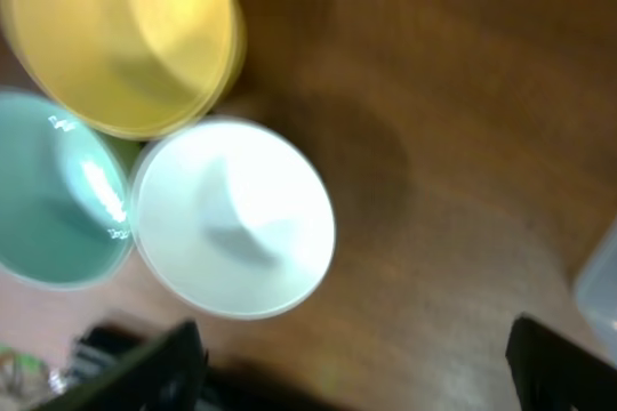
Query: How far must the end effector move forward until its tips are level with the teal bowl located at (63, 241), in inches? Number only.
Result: 6.1
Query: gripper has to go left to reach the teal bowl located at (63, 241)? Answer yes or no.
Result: yes
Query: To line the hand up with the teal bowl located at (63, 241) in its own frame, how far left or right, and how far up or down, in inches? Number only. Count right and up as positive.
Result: -8.4, -2.6
